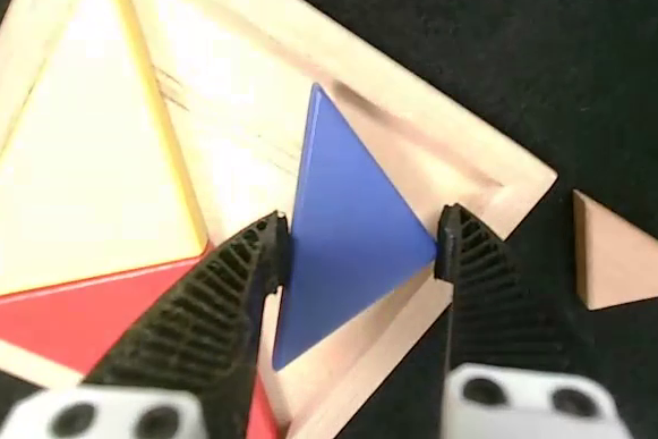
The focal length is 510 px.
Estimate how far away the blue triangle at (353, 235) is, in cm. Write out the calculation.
Physical span ≈ 3.4 cm
Endpoints: (292, 227), (434, 247)
Span in pixels = √((434 - 292)² + (247 - 227)²) = 143 px
Distance = focal length × physical span / span in pixels = 510 × 3.4 / 143 = 12.1 cm
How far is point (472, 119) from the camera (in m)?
0.12
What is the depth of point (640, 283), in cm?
13.9
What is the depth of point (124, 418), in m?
0.07
